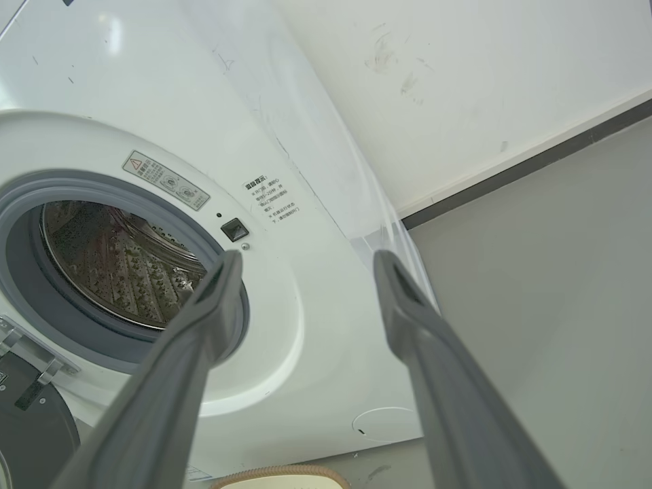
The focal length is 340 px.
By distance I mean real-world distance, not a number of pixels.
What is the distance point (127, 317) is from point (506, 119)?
37.32 inches

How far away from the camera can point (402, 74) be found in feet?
2.63

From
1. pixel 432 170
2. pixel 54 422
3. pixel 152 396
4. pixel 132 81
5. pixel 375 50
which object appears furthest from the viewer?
pixel 432 170

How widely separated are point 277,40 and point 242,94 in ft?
0.95

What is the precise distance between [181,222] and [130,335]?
0.33 metres

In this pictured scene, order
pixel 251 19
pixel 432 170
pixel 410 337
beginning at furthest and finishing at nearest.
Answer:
1. pixel 432 170
2. pixel 251 19
3. pixel 410 337

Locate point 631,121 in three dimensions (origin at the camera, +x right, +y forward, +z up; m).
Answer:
(0.743, 0.827, 0.298)

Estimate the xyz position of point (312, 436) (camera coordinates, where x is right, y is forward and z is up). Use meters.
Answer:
(-0.024, 0.562, -0.323)

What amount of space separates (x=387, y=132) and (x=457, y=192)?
0.26m

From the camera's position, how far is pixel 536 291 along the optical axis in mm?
667

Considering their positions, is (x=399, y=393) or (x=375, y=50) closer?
(x=399, y=393)

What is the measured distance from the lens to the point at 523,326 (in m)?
0.63

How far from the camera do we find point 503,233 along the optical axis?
82.2 centimetres

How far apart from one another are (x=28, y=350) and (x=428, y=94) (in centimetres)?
94.7

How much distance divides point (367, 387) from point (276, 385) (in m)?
0.13

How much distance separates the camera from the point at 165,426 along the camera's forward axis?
0.192ft

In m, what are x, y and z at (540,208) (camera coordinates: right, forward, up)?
(0.506, 0.815, 0.085)

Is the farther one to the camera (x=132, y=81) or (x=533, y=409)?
(x=533, y=409)

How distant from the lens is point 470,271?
31.24 inches

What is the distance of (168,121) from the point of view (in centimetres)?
26.8

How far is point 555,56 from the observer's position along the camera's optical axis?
759 mm

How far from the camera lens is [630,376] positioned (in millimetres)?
485

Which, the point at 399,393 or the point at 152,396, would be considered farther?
the point at 399,393
